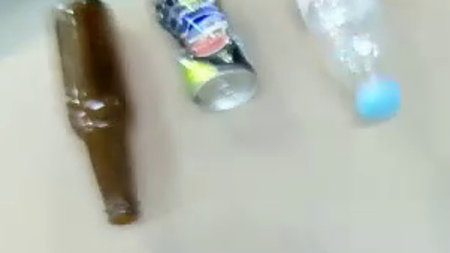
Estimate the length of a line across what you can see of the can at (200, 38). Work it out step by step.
Real span ≈ 4.3 cm
Edge pixels: (180, 48), (230, 25)
Apparent span = √((230 - 180)² + (48 - 25)²) = 55 px
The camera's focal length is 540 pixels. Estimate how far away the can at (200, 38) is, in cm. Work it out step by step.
Depth = focal length · real span / apparent span = 540 · 4.3 / 55 = 42.2 cm
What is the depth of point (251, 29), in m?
0.440
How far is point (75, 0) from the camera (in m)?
0.418
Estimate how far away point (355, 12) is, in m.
0.385
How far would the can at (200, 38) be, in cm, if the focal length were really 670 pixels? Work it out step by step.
Depth = focal length · real span / apparent span = 670 · 4.3 / 55 = 52.4 cm
